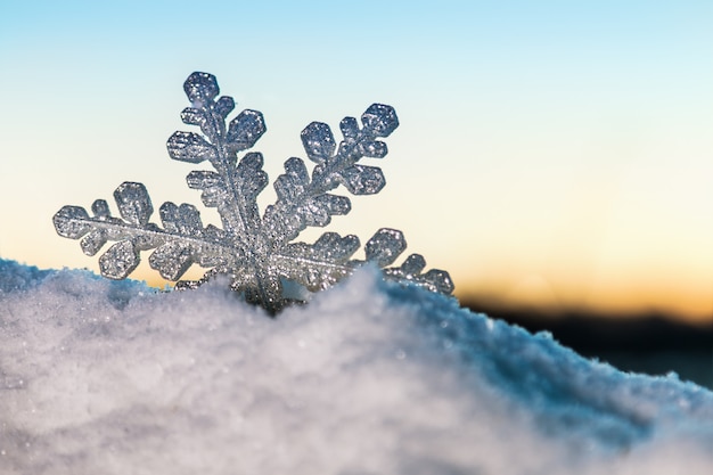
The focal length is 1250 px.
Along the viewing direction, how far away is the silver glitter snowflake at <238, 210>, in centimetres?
Somewhere near 24.8 centimetres.
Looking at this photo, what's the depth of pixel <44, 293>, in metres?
Around 0.238 metres.
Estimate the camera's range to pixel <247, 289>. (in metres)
Roughly 0.241 metres from the viewpoint.
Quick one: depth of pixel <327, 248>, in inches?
The depth is 9.5 inches.
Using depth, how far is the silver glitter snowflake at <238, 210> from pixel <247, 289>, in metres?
0.017 metres or so.
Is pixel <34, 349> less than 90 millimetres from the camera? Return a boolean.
false
